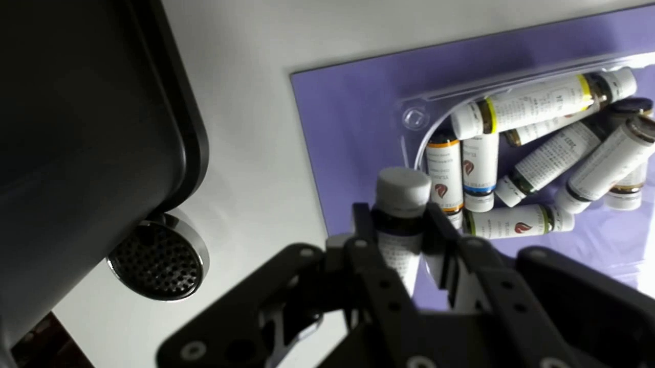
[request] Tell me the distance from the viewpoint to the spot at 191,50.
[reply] Roughly 27.8 cm from the viewpoint.
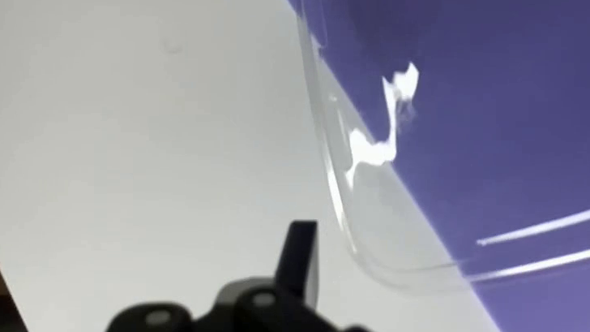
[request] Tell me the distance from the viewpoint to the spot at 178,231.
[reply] Roughly 31.0 cm from the viewpoint.
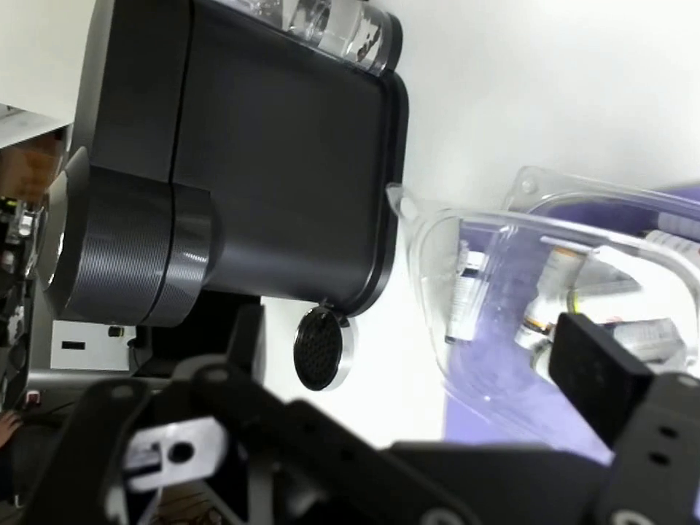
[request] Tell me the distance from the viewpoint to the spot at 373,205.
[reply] Roughly 55.2 cm from the viewpoint.
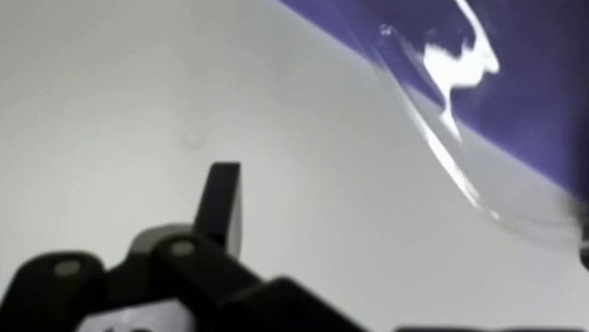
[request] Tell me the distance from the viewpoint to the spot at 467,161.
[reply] Roughly 18.3 cm from the viewpoint.
